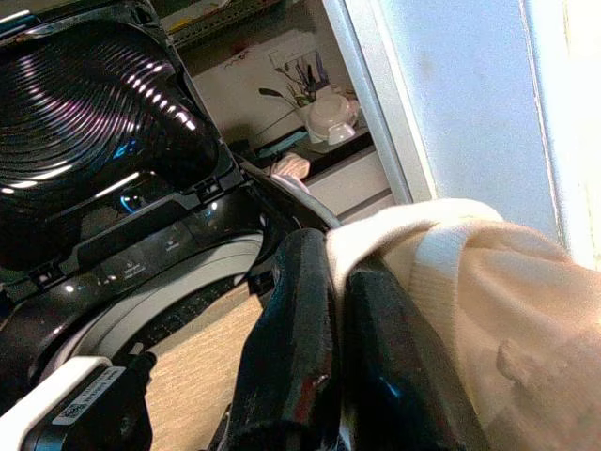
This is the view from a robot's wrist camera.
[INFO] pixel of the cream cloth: (441, 272)
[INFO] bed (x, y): bed not visible
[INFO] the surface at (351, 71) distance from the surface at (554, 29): 16.9 cm
